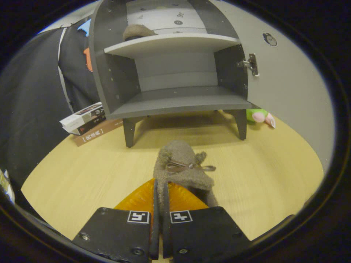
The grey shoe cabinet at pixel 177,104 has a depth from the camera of 26 cm.
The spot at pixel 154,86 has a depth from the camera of 49 cm.
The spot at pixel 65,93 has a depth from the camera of 58 cm.
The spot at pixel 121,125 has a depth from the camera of 49 cm.
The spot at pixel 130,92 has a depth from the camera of 38 cm.
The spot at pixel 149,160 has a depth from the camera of 29 cm.
